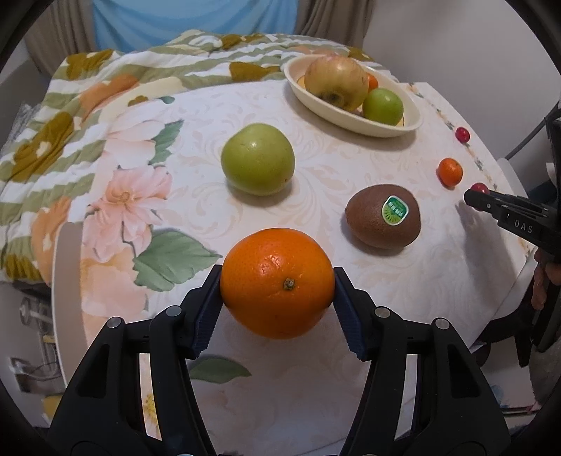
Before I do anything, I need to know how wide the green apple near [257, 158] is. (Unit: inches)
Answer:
Approx. 2.1 in
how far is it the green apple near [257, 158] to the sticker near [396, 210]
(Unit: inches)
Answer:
Approx. 4.0 in
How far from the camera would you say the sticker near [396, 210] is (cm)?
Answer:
Approx. 13.5 cm
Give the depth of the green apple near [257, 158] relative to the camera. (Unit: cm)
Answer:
Approx. 14.1 cm
